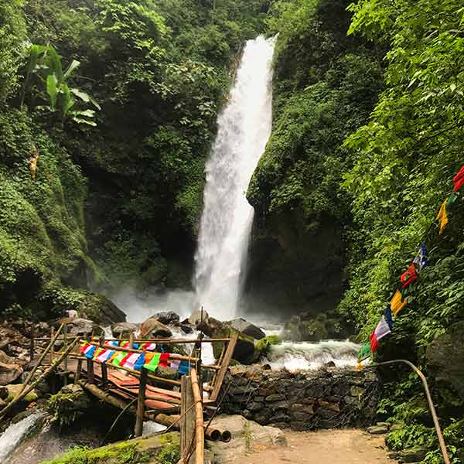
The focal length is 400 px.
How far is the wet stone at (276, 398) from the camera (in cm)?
718.0
